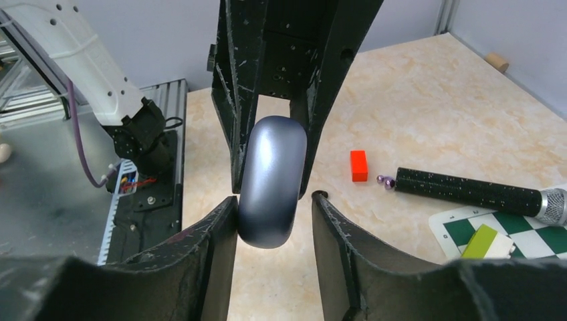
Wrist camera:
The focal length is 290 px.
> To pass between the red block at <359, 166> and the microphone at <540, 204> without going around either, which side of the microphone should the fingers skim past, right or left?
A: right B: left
B
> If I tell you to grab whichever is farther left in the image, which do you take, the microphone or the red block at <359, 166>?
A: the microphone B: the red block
B
